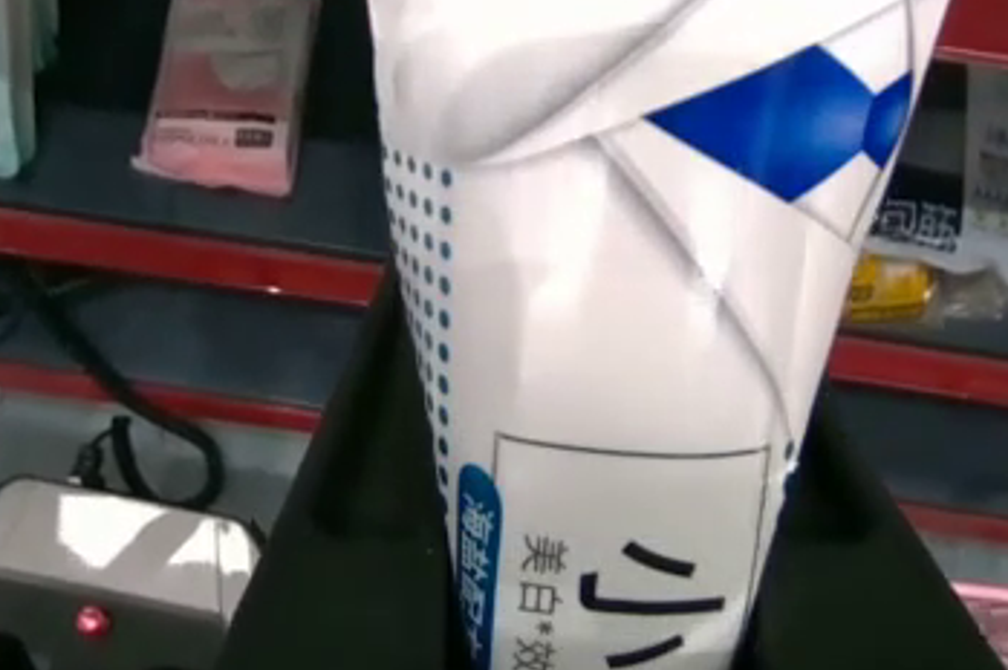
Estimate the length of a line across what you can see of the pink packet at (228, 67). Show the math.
True size: about 12.1 cm
Edge pixels: (159, 56), (307, 80)
Size in pixels = sqrt((307 - 159)^2 + (80 - 56)^2) = 150 px
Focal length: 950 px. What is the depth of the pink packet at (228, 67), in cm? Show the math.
Distance from the camera = focal length * true size / size in pixels = 950 * 12.1 / 150 = 76.6 cm
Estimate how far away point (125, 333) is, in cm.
116.6
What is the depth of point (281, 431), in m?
1.18
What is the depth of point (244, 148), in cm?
73.3
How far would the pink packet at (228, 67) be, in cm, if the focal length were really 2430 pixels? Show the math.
Distance from the camera = focal length * true size / size in pixels = 2430 * 12.1 / 150 = 196.0 cm
